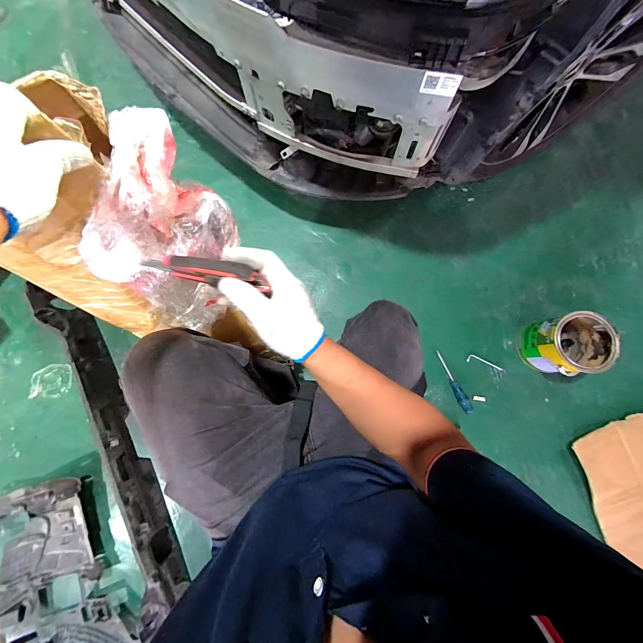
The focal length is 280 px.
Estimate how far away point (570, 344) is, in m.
0.689
